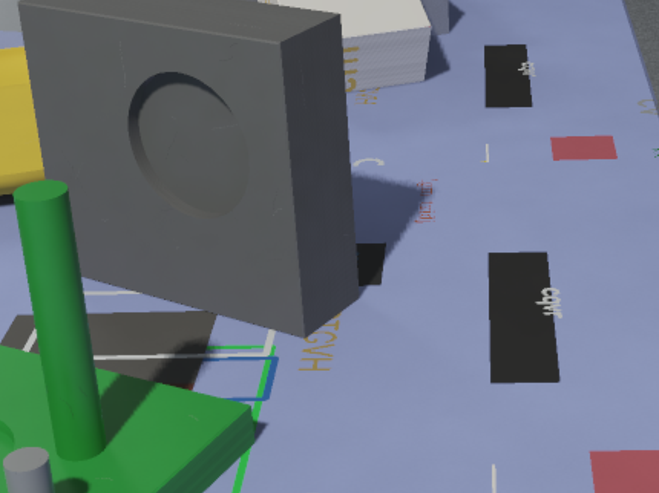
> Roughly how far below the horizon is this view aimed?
25°
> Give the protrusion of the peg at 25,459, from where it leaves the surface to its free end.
0.7 in
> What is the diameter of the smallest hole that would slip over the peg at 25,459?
0.4 in
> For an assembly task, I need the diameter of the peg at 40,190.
0.5 in
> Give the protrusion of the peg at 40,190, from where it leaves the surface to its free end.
2.7 in
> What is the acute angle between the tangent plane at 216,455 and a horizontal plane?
90°
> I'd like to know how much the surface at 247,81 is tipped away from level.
90°
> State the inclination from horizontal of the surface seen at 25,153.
0°
